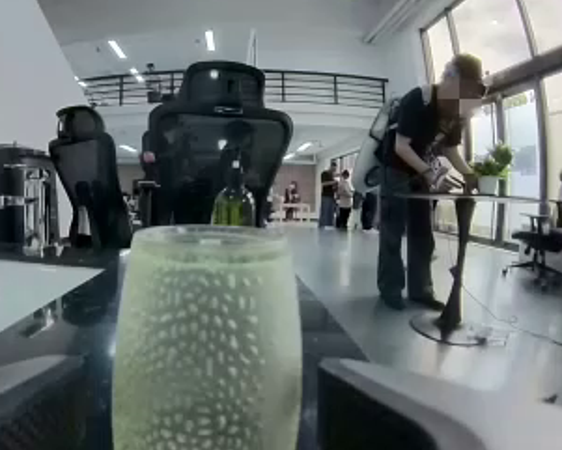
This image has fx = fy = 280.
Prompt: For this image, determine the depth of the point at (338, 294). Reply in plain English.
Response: About 2.15 m.

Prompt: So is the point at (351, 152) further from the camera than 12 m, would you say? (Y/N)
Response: N

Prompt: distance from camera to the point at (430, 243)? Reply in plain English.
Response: It's 1.92 m away.

